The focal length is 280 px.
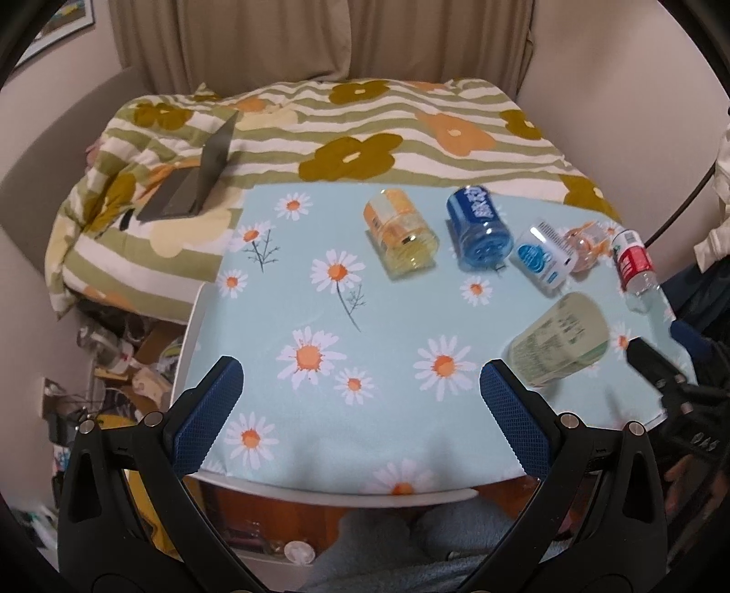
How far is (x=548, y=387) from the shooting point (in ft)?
0.791

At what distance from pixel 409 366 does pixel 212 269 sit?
0.544 meters

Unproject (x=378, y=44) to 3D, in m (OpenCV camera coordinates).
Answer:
(0.078, -1.209, 1.074)

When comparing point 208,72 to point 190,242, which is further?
point 208,72

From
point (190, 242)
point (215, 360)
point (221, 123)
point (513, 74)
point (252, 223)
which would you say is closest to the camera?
point (215, 360)

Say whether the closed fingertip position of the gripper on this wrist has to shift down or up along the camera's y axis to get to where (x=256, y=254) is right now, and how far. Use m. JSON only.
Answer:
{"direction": "up", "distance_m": 0.065}

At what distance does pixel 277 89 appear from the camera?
3.443 ft

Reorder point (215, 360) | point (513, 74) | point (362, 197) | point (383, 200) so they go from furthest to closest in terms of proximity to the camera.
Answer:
1. point (513, 74)
2. point (362, 197)
3. point (383, 200)
4. point (215, 360)

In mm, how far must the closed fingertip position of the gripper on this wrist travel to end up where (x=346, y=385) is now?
137

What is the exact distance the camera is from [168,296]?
0.615 meters

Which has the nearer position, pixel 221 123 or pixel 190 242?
pixel 190 242

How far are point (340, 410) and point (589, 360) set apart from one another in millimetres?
216

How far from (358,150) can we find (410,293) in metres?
0.601

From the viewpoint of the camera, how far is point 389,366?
261 mm

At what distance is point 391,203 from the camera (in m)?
0.299

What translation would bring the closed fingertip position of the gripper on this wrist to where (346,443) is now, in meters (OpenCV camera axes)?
(-0.014, 0.111, 0.088)

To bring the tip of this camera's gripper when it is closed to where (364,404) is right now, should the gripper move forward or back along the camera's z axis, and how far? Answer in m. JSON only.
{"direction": "forward", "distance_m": 0.110}

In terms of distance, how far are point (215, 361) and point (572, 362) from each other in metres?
0.318

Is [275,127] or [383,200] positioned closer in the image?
[383,200]

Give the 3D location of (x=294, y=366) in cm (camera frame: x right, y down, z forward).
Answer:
(-6.7, 8.5, 25.8)

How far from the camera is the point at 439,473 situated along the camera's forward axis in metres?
0.201

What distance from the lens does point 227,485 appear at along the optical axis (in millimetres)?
171

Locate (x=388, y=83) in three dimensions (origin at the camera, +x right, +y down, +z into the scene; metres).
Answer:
(0.109, -0.859, 1.015)

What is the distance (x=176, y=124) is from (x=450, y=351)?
112.4cm

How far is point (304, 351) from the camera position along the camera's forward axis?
26.8 centimetres

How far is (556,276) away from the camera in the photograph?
27.4 cm

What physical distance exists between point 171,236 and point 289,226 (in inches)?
18.21
